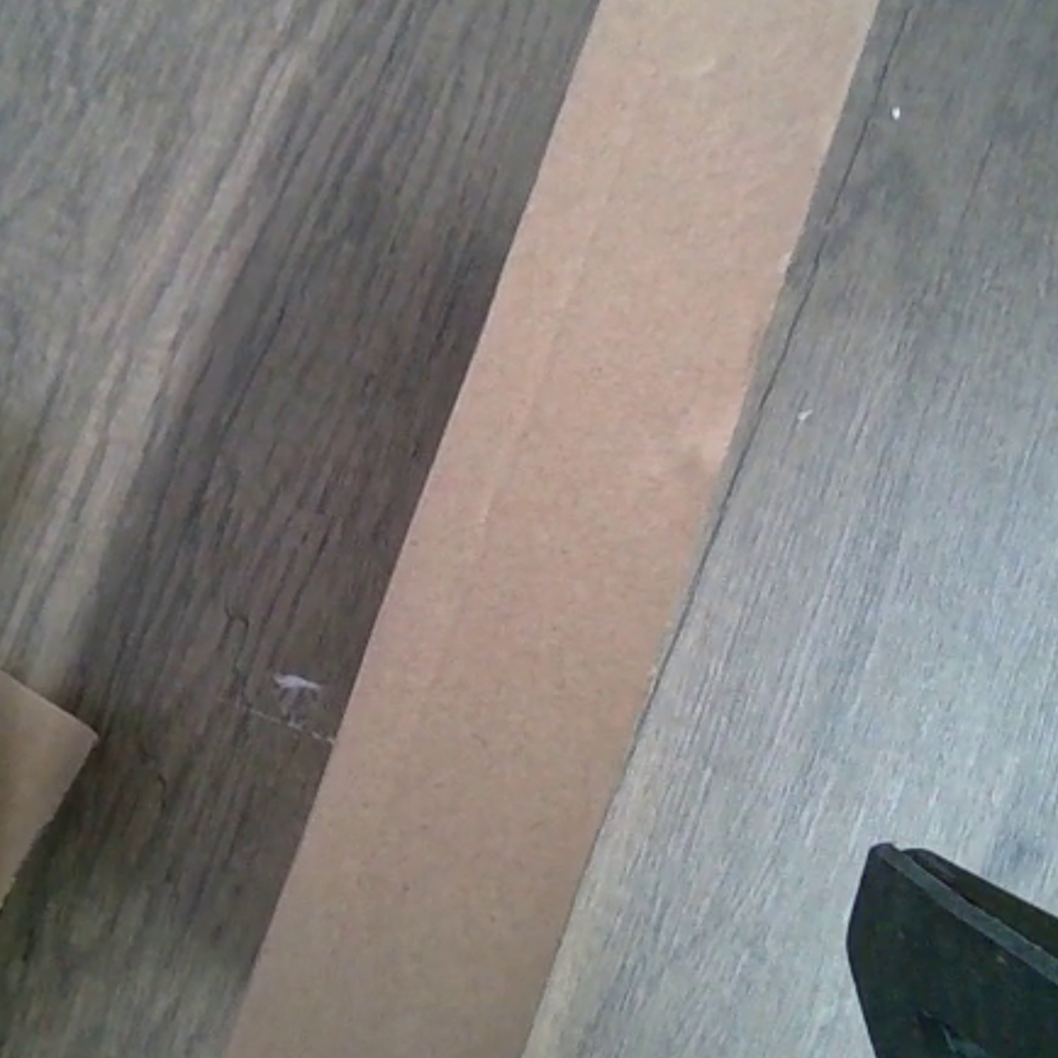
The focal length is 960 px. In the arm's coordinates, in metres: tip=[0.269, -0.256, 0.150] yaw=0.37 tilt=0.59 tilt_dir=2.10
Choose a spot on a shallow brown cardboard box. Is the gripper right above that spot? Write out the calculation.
Shallow brown cardboard box: at (542, 569)
Going straight down, the gripper lands at: (419, 903)
Error right in the image ≈ 0.013 m
Error up in the image ≈ 0.034 m
Image right, in the arm's axes = (cos(yaw), sin(yaw)) = (cos(0.37), sin(0.37)) = (0.932, 0.362)
Image up, in the arm's axes = (-sin(yaw), cos(yaw)) = (-0.362, 0.932)
Move = error right × image right + error up × image up = 0.013 × (0.932, 0.362) + 0.034 × (-0.362, 0.932) = (0.000, 0.036) m
Target = tip + move = (0.269, -0.256) + (0.000, 0.036) = (0.269, -0.220) m
Distance to move = √(0.000² + 0.036²) = 0.036 m
Lined up (within 0.02 m)? 0.036 ≥ 0.02, so no
